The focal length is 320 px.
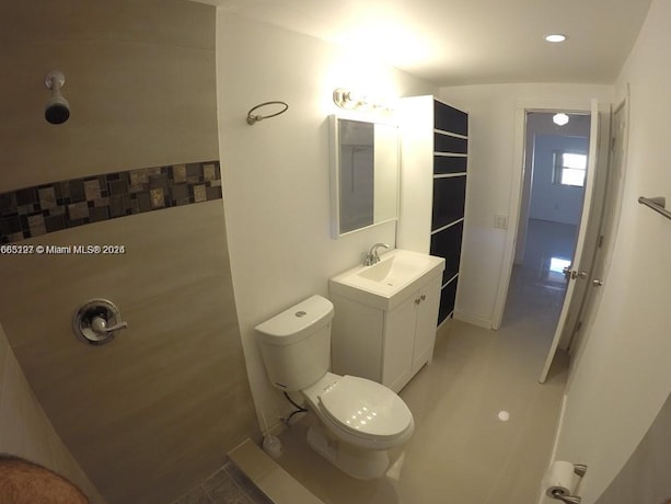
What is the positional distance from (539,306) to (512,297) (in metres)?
0.29

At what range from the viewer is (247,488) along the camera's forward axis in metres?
1.60

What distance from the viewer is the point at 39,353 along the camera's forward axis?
1.07 meters

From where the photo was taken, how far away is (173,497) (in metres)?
1.54

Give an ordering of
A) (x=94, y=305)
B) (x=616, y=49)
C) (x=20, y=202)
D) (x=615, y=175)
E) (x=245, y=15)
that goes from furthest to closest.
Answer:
1. (x=615, y=175)
2. (x=616, y=49)
3. (x=245, y=15)
4. (x=94, y=305)
5. (x=20, y=202)

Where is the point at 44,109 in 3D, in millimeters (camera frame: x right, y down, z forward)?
(-903, -443, 968)

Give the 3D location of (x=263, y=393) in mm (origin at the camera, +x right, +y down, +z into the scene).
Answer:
(-420, 822, 1828)

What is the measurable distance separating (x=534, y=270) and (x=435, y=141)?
3235 mm

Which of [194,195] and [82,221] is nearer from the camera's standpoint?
[82,221]

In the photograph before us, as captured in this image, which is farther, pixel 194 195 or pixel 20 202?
pixel 194 195

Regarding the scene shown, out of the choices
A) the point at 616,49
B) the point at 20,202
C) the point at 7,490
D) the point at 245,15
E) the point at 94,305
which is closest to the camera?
the point at 7,490

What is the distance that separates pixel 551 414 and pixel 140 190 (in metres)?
2.66

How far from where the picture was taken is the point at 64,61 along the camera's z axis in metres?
0.98

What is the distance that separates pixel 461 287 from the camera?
3209 mm

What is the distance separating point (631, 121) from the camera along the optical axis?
4.71 ft

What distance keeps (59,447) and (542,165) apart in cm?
843

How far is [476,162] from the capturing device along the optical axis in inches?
114

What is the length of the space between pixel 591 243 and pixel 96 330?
3.22 meters

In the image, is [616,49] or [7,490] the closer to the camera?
[7,490]

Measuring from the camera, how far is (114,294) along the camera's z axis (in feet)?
3.91

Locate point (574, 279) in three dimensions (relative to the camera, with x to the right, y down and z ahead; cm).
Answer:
(153, 18, 204)

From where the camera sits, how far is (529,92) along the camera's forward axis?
255 cm

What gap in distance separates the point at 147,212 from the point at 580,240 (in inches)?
93.3
